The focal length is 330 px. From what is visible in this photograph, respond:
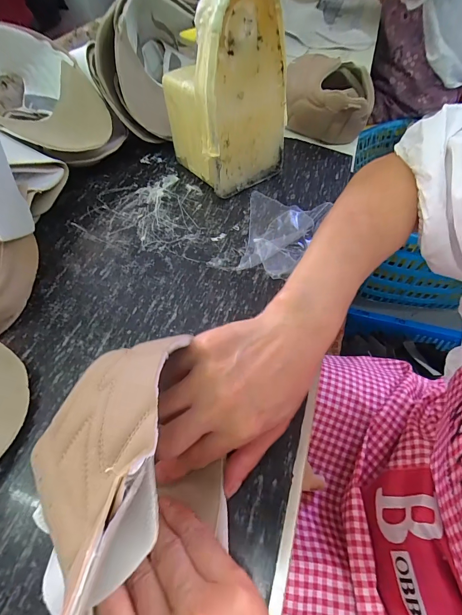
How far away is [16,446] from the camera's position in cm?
25.5

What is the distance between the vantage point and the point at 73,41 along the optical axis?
54.6 centimetres

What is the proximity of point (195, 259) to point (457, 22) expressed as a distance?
2.720ft

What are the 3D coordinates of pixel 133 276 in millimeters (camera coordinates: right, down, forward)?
(-104, -34, 352)

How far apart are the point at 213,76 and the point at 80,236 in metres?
0.23

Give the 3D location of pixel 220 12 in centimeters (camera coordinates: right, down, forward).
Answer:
(-0.9, -24.4, 26.1)

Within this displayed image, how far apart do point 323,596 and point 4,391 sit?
0.32 metres

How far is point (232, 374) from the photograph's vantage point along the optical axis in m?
0.20

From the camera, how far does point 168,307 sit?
328mm

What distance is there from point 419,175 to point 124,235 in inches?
12.01

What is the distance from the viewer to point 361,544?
0.30 meters

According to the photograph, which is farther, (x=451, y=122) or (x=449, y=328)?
(x=449, y=328)

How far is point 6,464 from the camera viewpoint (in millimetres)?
248

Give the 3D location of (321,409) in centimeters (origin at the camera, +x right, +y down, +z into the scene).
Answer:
(10.4, 11.6, 38.1)

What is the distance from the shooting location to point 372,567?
0.29 meters

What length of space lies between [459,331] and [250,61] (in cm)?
95.3

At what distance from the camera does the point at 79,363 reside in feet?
0.96

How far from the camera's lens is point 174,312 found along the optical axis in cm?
32.4

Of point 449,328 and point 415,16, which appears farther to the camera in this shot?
point 449,328

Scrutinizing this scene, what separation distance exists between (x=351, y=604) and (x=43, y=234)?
473 mm

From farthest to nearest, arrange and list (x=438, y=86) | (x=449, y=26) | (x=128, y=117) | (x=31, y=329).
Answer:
(x=438, y=86)
(x=449, y=26)
(x=128, y=117)
(x=31, y=329)

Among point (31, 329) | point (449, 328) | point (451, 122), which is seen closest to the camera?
point (451, 122)

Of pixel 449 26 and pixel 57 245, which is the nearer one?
pixel 57 245
